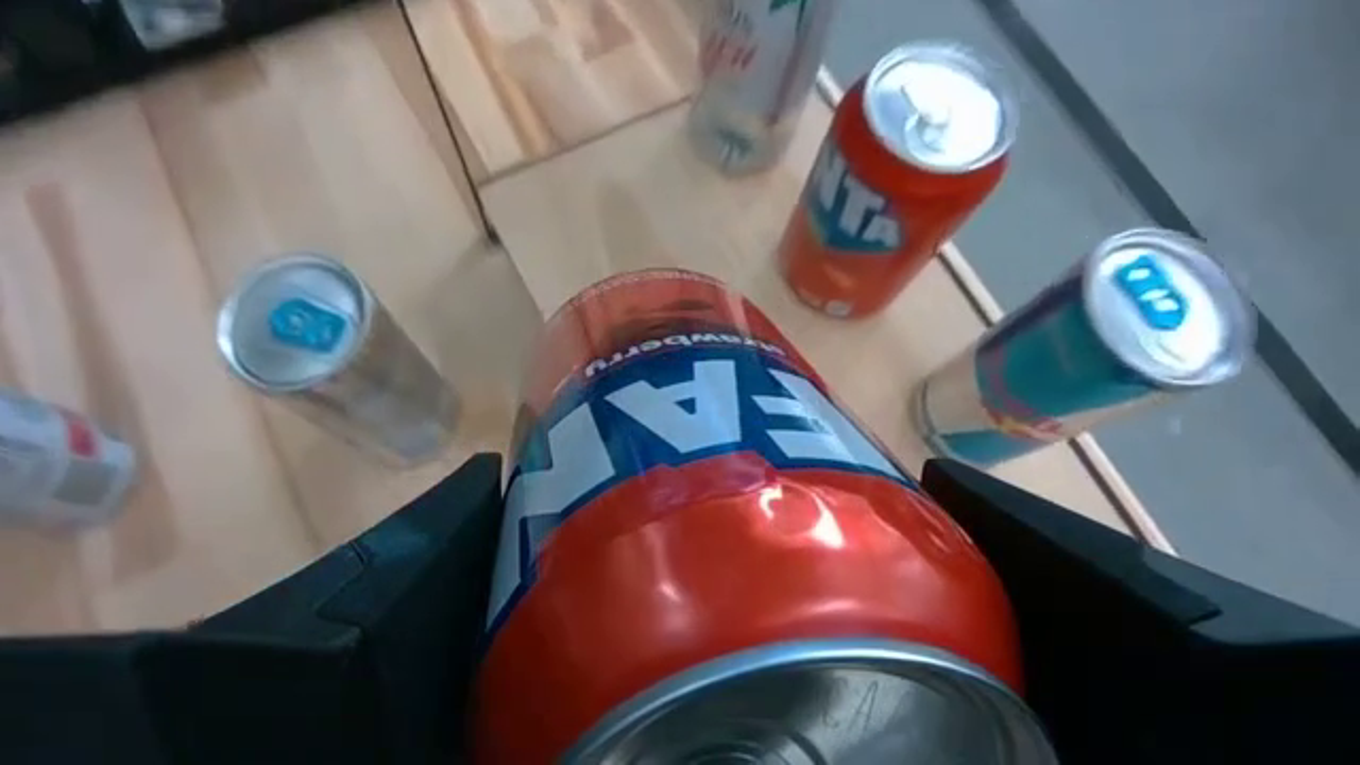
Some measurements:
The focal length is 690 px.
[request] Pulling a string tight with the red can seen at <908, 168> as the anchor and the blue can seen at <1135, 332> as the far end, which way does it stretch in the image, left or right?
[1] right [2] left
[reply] 1
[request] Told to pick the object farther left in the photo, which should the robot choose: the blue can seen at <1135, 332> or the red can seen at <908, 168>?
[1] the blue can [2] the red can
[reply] 2
